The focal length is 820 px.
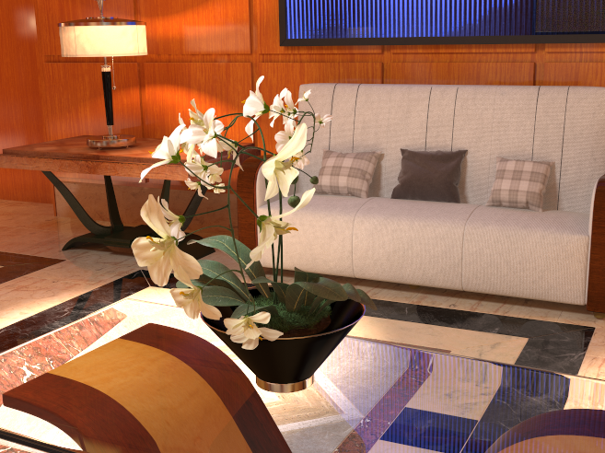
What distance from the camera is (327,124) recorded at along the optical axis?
4.25 metres

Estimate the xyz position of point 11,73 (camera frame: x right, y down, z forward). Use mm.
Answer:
(-2121, -1117, 6000)

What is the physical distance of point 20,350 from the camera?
74.8 inches

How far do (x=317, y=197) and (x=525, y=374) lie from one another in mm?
2456

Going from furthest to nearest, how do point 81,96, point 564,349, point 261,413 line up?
1. point 81,96
2. point 564,349
3. point 261,413

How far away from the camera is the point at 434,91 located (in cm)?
401

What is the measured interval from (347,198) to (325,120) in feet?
7.05

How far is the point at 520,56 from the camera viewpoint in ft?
13.3

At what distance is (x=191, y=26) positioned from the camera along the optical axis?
15.8 ft

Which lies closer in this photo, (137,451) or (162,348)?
(137,451)

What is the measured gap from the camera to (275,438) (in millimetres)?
1455

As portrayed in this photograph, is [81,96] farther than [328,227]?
Yes

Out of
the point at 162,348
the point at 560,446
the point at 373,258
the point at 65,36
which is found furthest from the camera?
the point at 65,36

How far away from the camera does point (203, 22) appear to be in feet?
15.7

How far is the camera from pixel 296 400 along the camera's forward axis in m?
1.60

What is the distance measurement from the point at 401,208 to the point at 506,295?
2.06 ft

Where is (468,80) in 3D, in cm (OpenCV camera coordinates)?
(85, -75, 417)

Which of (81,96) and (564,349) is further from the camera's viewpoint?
(81,96)

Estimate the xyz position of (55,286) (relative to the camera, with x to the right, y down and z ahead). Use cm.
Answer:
(-122, 30, 406)

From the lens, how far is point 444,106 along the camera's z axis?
3.98 m

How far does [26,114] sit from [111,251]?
1886 millimetres

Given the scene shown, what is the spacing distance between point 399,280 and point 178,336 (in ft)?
6.44

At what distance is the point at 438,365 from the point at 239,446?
529mm
